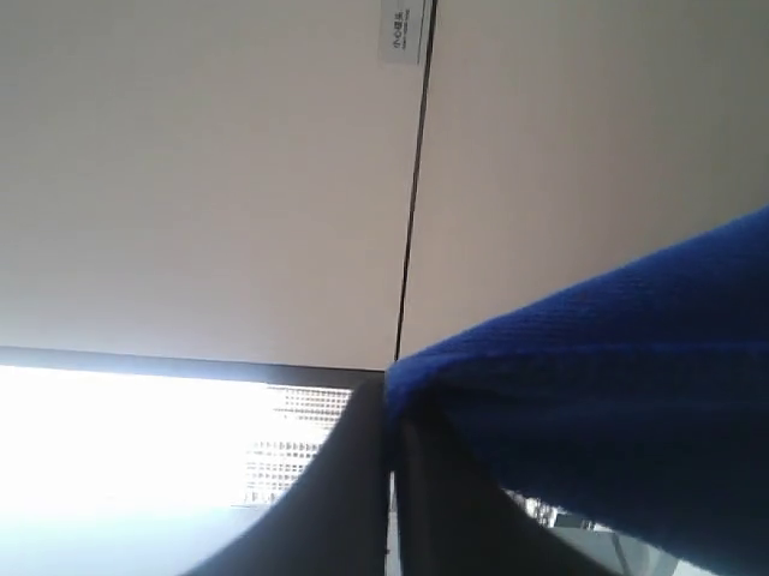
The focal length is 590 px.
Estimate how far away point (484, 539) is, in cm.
6.5
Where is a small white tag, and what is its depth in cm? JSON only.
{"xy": [397, 53], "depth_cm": 80.7}
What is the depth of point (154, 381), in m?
1.244
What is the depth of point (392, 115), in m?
0.859
